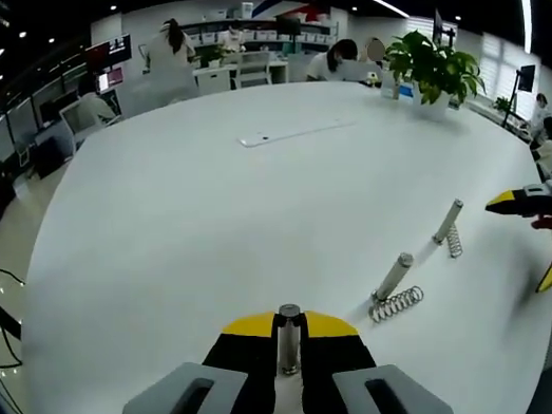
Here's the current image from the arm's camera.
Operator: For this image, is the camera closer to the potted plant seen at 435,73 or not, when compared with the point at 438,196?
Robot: no
